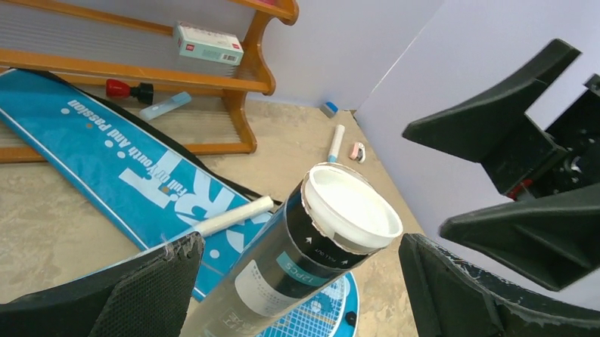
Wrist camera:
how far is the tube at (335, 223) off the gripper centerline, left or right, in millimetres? right: 13 mm
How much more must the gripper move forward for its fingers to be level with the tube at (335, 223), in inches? around 0.8 in
